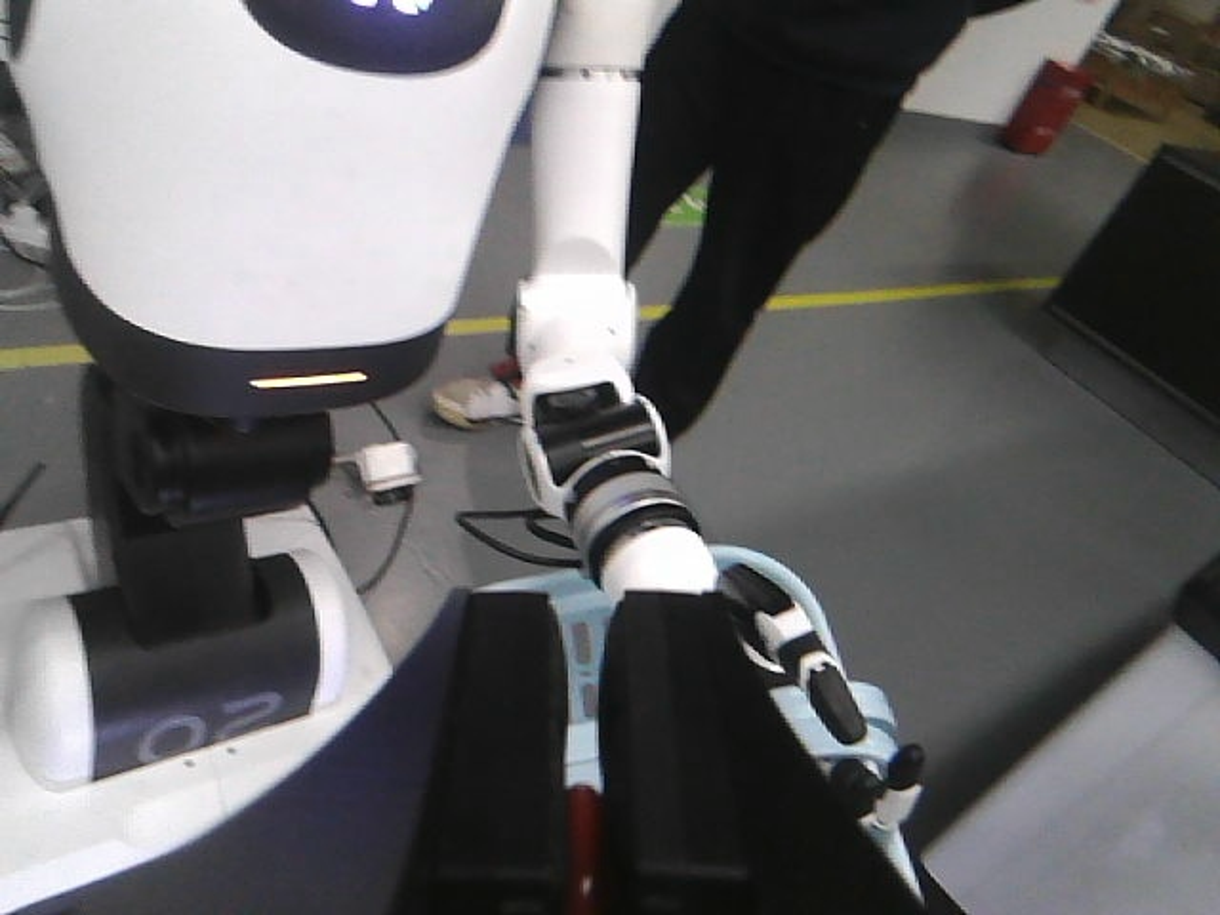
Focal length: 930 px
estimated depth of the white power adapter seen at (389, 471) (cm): 177.0
